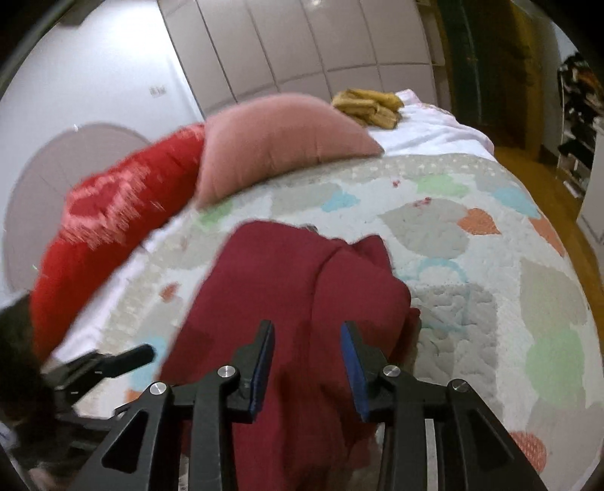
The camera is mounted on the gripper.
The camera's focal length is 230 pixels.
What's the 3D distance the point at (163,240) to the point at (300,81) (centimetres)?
177.7

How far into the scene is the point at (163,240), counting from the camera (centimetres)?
44.5

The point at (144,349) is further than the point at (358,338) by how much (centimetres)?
6.3

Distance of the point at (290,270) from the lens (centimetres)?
20.1

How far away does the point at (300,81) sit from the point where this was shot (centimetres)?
144.2

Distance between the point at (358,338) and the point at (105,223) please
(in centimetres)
59.5

